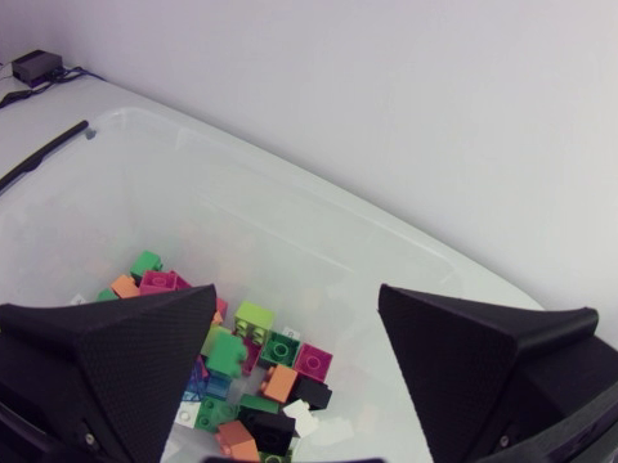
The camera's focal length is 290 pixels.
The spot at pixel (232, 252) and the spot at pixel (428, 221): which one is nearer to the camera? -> The spot at pixel (232, 252)
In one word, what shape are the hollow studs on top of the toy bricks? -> Round
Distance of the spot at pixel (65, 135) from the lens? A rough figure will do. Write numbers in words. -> Fourteen centimetres
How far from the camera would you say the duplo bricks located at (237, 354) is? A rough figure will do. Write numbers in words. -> Twenty-three centimetres
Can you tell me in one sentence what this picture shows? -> A pale, translucent bin holds a pile of colourful toy building bricks, seen between the two dark fingers of a gripper, with a plain white wall behind.
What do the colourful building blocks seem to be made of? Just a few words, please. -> Hard, coloured plastic
